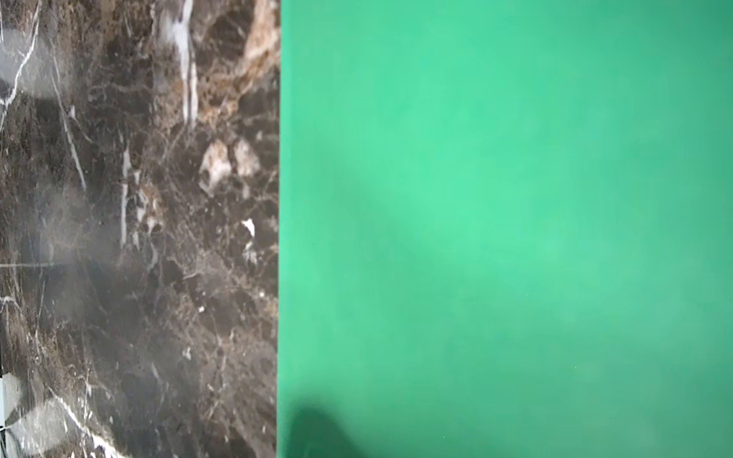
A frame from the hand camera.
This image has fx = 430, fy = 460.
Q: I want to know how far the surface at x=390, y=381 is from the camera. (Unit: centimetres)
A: Somewhere near 8.1 centimetres.
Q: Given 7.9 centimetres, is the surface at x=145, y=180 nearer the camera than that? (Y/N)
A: N
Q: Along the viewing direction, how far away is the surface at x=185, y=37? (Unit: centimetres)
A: I'd say 12.2 centimetres.
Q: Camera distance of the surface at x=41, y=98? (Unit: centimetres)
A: 23.3 centimetres from the camera.
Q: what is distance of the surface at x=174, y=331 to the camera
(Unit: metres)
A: It's 0.136 metres away.
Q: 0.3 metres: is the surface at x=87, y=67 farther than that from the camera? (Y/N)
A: N
